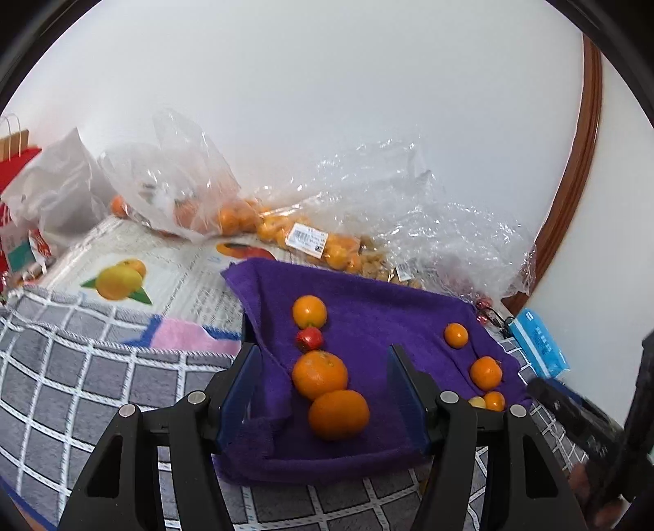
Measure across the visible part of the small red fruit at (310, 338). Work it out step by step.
Physical span: about 2.3 cm
Edge pixels: (296, 342), (322, 336)
Apparent span = sqrt((322 - 296)^2 + (342 - 336)^2) = 27 px
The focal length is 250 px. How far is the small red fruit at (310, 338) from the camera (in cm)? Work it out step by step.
Depth = focal length * physical span / apparent span = 250 * 2.3 / 27 = 21.3 cm
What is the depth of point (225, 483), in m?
0.108
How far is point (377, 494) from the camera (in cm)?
13.0
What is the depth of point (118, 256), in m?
0.221
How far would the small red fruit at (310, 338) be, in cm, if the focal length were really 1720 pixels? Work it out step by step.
Depth = focal length * physical span / apparent span = 1720 * 2.3 / 27 = 146.5 cm
